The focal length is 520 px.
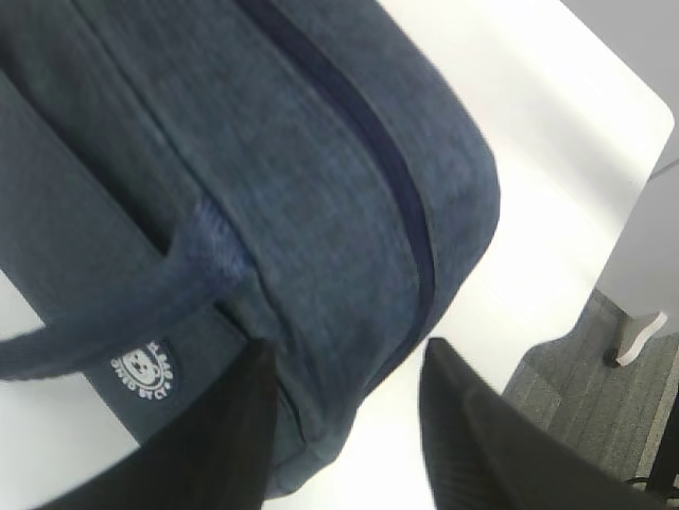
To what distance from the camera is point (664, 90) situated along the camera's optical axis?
0.784 meters

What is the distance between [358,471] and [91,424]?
5.82 inches

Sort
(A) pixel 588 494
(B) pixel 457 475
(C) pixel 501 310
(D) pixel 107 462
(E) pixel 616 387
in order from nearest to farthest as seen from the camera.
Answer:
(A) pixel 588 494 < (B) pixel 457 475 < (D) pixel 107 462 < (C) pixel 501 310 < (E) pixel 616 387

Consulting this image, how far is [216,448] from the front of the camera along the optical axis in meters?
0.076

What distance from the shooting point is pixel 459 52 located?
517mm

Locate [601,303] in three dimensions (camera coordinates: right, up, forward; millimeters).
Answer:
(775, -194, 1560)

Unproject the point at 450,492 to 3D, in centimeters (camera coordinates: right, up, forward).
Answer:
(2.0, -4.6, 9.6)

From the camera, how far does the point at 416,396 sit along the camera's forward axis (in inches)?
13.49

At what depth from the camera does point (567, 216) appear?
481mm

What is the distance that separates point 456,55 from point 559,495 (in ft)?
1.651

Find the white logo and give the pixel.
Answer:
[141,369]

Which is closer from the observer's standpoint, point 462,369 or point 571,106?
point 462,369

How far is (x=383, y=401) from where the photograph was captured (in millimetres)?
332

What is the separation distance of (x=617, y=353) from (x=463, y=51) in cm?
127.7

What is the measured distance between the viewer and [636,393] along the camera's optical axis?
1.461 metres

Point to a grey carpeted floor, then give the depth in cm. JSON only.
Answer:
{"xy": [573, 384], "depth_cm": 138.5}

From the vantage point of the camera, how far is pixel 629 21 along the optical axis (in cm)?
72.1
